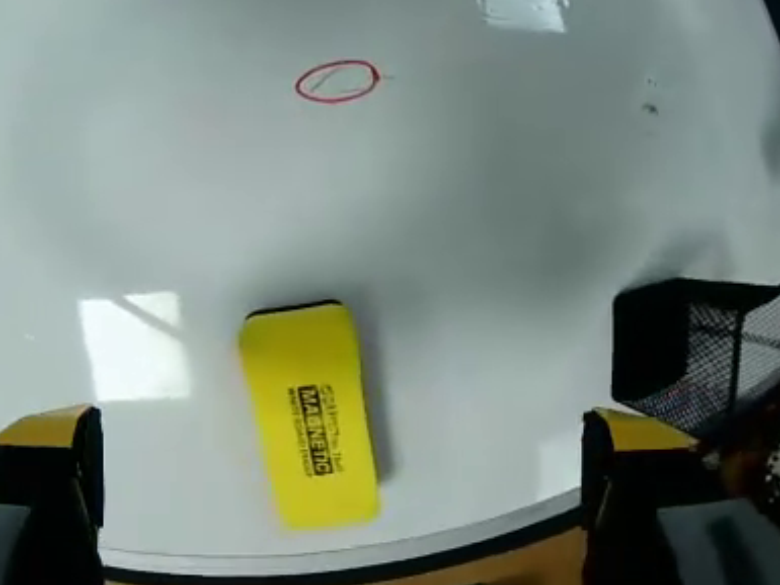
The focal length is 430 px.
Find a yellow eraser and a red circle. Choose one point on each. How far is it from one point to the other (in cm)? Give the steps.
Yellow eraser: at (302, 349), depth ~ 17.1 cm
Red circle: at (325, 69), depth ~ 20.5 cm
Gap across the image ~ 13.0 cm
Depth gap = 20.5 - 17.1 = 3.4 cm
Straight-line distance = sqrt(gap across the image**2 + depth gap**2) = sqrt(13.0**2 + 3.4**2) = 13.4 cm
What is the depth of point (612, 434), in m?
0.071
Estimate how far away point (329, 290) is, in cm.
20.0
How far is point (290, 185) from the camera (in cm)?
20.1
